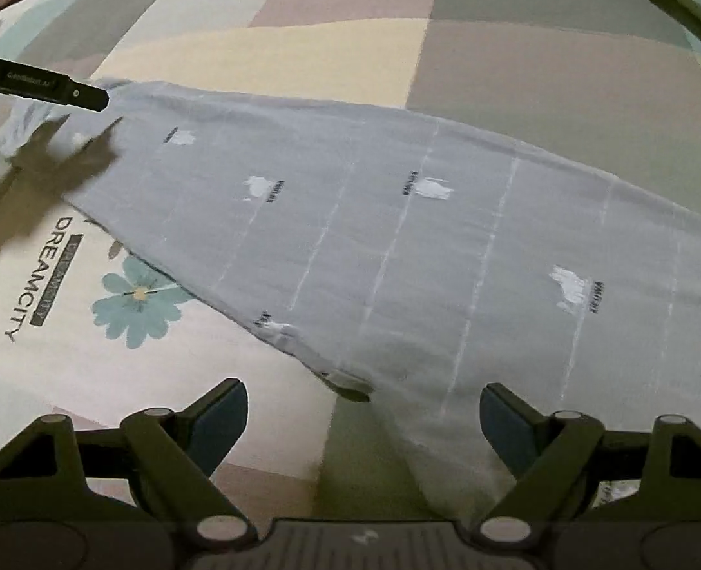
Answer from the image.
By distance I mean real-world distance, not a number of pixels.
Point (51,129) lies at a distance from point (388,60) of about 0.321 m.
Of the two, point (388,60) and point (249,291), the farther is point (388,60).
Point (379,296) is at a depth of 0.238 m.
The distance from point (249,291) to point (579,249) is 0.177 m.
